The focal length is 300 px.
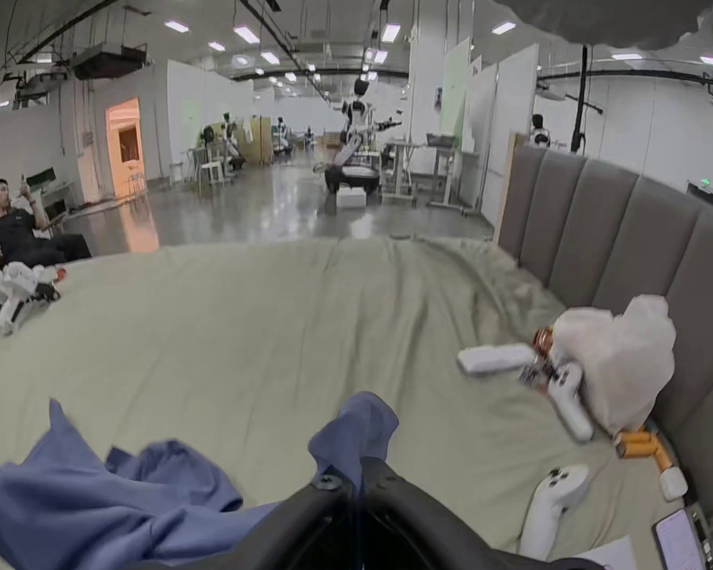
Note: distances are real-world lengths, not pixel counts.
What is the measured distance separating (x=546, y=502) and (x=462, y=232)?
2.69 metres

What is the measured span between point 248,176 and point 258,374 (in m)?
5.85

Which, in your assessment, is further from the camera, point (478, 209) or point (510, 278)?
point (478, 209)

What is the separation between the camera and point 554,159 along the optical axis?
2.053 ft

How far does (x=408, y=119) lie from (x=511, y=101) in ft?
9.99

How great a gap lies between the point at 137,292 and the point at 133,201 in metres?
5.90

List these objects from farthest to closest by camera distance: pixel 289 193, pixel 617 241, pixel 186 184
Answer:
pixel 186 184 > pixel 289 193 > pixel 617 241

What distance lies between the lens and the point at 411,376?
42.7 centimetres

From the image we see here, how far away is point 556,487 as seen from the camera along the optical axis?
227 mm

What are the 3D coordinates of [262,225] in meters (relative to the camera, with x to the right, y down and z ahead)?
(-0.923, -0.604, 2.883)

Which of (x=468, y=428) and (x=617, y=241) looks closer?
(x=468, y=428)

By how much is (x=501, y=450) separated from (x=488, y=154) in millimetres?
3264

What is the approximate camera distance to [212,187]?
4.84 meters

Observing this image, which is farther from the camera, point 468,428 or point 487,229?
point 487,229

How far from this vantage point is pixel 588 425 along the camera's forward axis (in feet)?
1.02

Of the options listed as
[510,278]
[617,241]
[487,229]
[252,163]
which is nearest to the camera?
[617,241]

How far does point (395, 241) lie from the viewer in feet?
3.04

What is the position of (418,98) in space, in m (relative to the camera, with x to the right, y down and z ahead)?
(1.062, -3.360, 4.729)

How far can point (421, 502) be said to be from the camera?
0.209 ft

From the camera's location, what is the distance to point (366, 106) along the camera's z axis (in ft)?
11.16

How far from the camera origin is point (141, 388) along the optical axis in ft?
1.25

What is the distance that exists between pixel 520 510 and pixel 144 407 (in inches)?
20.39

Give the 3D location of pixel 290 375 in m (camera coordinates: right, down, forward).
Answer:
(-0.098, 0.132, 0.425)
